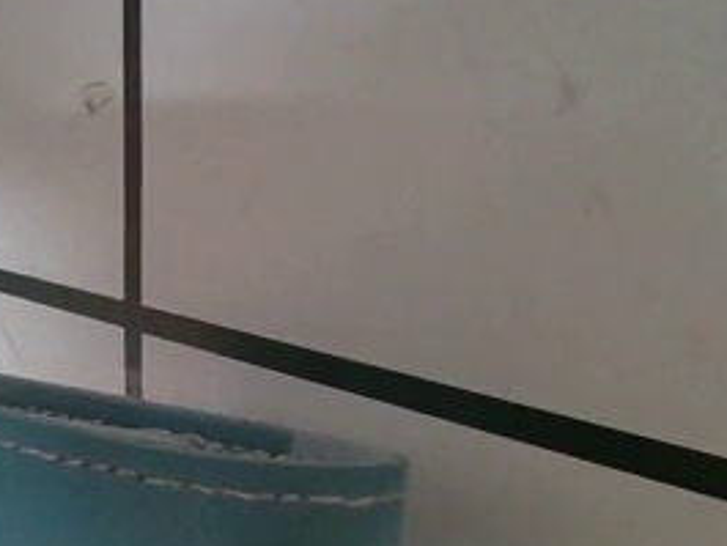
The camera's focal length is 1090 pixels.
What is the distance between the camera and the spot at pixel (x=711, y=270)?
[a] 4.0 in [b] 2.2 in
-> [a]
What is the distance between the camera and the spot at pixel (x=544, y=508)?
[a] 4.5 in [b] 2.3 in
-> [a]
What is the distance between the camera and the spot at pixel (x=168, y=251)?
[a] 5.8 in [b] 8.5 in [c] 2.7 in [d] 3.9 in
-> [a]
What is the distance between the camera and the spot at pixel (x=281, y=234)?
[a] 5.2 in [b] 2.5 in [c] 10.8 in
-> [a]
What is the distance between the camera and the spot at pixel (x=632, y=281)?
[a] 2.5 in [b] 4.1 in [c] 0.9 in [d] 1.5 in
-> [b]
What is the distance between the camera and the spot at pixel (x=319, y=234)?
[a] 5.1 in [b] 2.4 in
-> [a]
